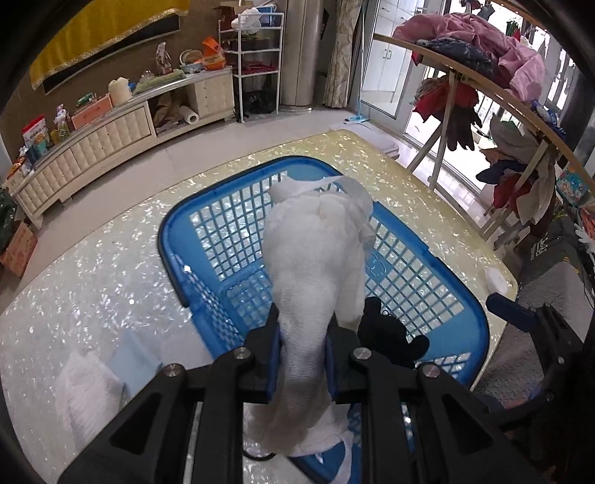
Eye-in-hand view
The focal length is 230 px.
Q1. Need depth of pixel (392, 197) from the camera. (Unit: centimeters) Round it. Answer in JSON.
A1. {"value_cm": 39}

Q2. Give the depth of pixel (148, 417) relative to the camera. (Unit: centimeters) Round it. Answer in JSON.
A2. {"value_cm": 4}

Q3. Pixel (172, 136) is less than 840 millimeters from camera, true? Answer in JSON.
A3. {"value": false}

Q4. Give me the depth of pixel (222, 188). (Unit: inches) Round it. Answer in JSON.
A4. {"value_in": 7}

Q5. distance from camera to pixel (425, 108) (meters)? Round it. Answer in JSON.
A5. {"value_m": 0.51}

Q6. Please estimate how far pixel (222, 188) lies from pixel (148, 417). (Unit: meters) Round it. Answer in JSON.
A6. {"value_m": 0.18}

